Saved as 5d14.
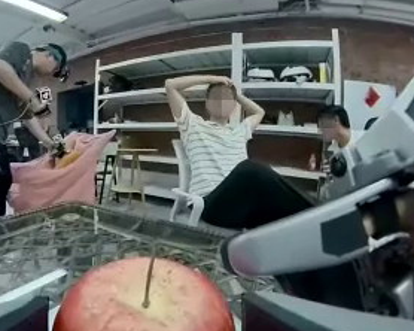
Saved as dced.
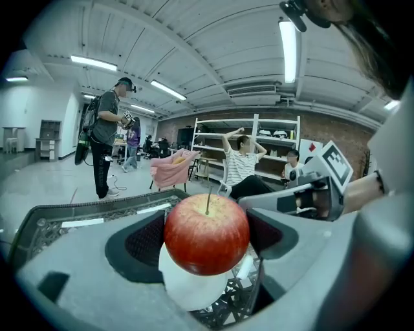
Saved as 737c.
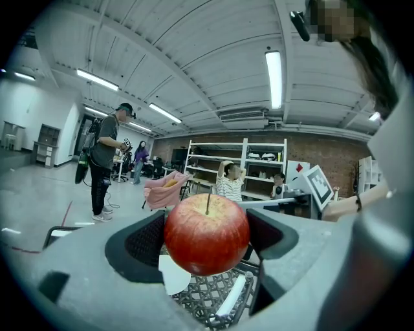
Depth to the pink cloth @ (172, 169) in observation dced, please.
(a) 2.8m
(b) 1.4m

b

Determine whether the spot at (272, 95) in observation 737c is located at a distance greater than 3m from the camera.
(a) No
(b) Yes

a

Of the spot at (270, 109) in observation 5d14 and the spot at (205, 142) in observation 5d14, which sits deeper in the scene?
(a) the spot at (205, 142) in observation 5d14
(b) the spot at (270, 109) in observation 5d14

b

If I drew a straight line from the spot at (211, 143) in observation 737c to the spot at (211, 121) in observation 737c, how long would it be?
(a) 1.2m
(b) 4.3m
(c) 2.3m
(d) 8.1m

a

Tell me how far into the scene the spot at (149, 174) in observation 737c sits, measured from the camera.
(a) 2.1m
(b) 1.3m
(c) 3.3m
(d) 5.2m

d

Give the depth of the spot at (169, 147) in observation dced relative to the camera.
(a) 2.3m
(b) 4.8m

b

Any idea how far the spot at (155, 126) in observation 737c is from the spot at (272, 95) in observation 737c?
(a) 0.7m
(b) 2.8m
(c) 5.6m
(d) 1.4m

c

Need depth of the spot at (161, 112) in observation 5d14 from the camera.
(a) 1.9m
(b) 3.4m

b

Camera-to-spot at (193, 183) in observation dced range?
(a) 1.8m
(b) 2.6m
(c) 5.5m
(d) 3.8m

b

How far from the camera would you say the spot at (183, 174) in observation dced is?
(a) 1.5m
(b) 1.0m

a

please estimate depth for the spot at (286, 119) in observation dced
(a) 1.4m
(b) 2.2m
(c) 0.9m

b

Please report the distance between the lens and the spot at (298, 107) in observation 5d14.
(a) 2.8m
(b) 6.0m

a

